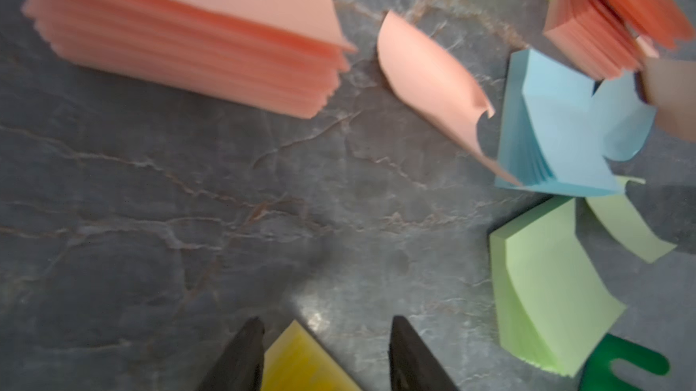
Input: Gripper-to-curled top page at [434, 85] alignment offset, please. I need it in centimeters. A rough figure will do.
Output: Right: 6 centimeters / up: 7 centimeters.
Input: Align with the pale yellow-green page at [621, 219]: left or right?
Output: Right.
Input: Depth to the curled top page at [434, 85], please. I need it in centimeters. A rough figure will do.
Output: Around 13 centimeters.
Input: How far in front of the tool tip does the pale yellow-green page at [621, 219] sit along the gripper's axis, ignoring sideways offset? I need it in centimeters. A rough figure will do.
Output: Around 12 centimeters.
